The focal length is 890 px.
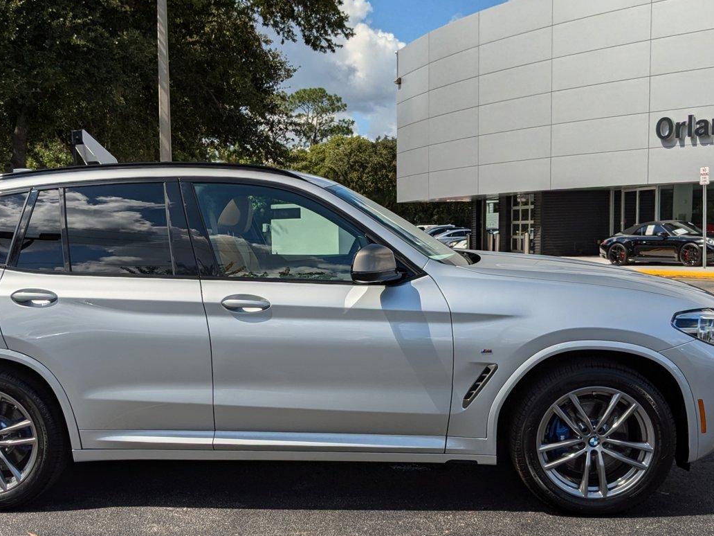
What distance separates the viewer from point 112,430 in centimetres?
437

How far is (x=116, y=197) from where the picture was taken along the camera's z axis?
4556 millimetres

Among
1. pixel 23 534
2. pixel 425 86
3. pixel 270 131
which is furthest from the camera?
pixel 425 86

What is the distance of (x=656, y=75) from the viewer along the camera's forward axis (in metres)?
34.7

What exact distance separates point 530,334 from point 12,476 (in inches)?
107

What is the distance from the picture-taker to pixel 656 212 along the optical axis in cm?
3731

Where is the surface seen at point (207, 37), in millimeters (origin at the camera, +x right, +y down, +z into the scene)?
(-3613, -5540, 21590)

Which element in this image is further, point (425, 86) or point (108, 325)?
point (425, 86)

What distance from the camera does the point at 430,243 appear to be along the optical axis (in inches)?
197

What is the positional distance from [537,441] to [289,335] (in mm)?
1297

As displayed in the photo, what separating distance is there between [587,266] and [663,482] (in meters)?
1.25

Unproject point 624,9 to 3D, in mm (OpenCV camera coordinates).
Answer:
(10245, -9897, 35527)

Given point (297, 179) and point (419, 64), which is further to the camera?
point (419, 64)

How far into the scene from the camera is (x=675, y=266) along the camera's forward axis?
1097 inches

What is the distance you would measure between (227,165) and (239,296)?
2.49 ft

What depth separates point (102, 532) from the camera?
4.12m

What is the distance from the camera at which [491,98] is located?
40464 mm

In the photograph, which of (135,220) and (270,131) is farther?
(270,131)

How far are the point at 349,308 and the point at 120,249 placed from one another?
1216 mm

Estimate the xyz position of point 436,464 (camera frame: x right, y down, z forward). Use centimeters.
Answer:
(44, 109, 493)

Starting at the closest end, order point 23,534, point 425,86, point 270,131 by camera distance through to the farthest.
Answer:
1. point 23,534
2. point 270,131
3. point 425,86

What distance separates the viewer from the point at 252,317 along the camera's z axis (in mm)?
4280

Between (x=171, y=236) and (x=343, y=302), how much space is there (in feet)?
3.12
